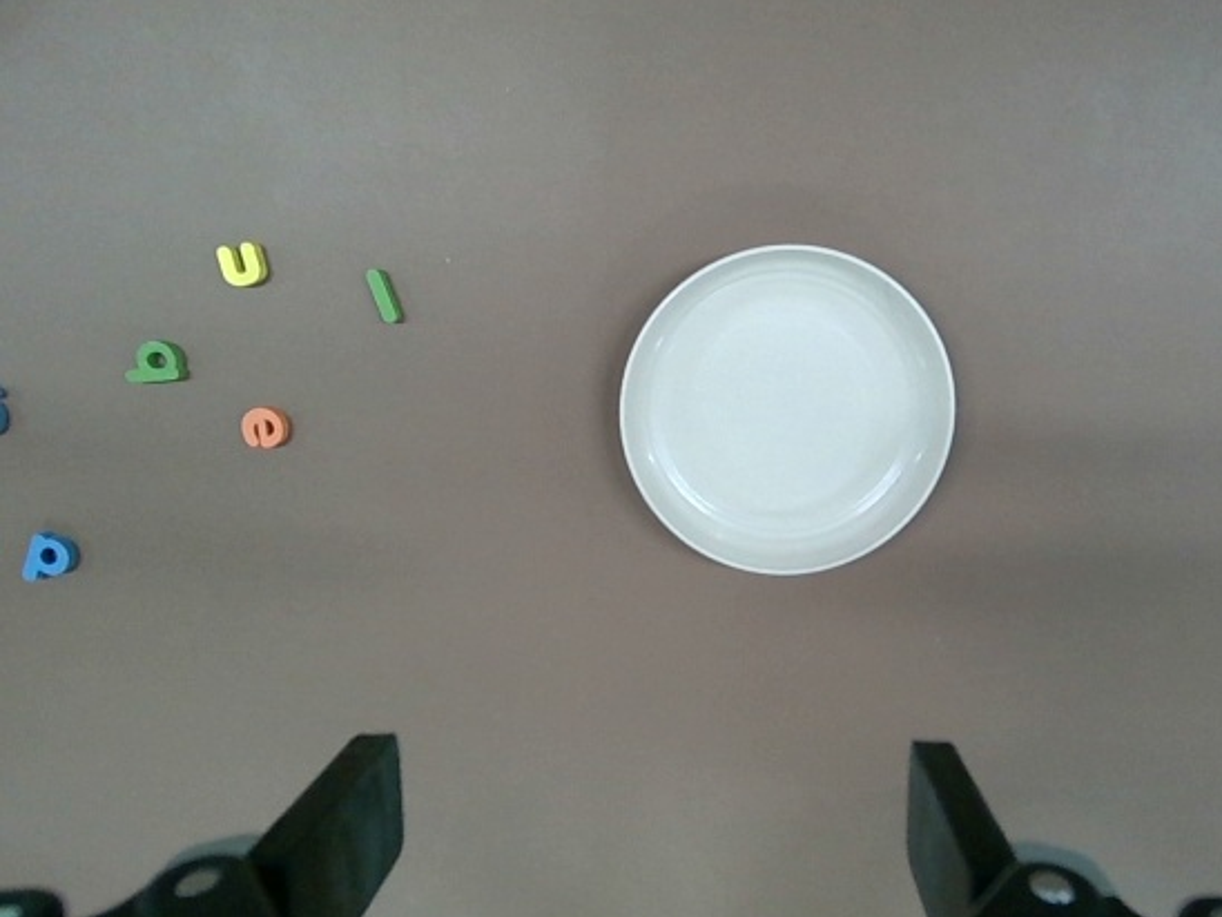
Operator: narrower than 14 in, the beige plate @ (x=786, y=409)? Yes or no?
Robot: Yes
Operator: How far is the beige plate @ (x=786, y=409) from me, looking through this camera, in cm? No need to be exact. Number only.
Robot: 53
